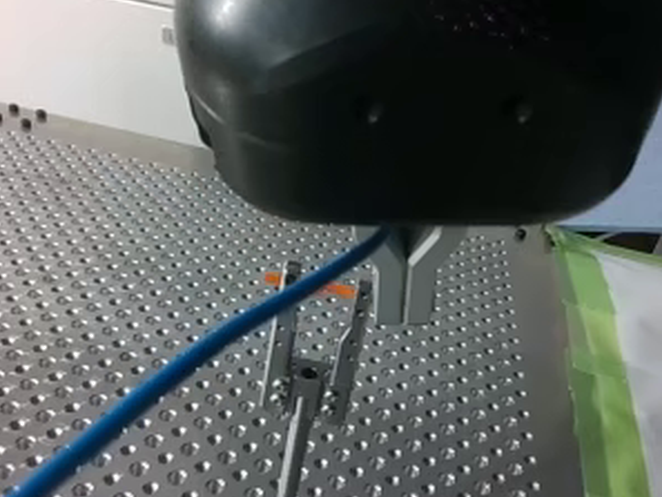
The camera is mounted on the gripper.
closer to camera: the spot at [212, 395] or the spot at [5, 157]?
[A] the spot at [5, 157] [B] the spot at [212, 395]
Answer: B
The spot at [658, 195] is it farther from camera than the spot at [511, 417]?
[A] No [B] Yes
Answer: B
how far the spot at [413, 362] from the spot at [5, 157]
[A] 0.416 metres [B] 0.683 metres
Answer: A
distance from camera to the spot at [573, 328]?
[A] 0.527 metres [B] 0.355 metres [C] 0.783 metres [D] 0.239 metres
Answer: A
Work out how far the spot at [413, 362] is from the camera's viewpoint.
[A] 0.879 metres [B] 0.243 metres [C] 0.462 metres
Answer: C
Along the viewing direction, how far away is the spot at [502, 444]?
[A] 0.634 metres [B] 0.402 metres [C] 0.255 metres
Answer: B
